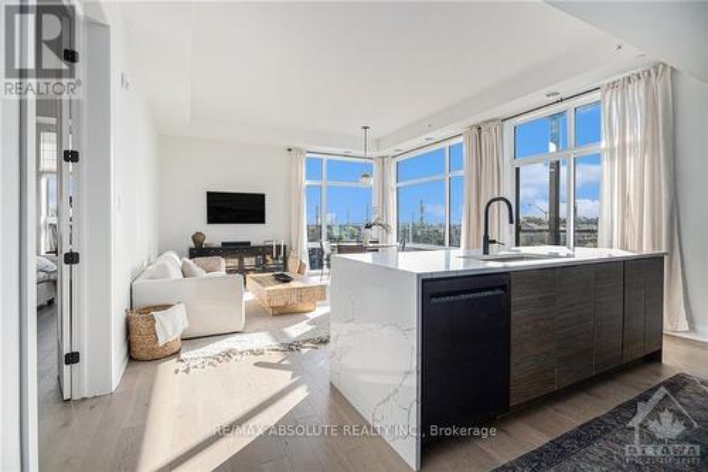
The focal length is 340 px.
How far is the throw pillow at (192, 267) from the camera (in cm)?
389.6
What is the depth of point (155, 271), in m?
3.418
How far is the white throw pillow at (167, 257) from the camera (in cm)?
431.6
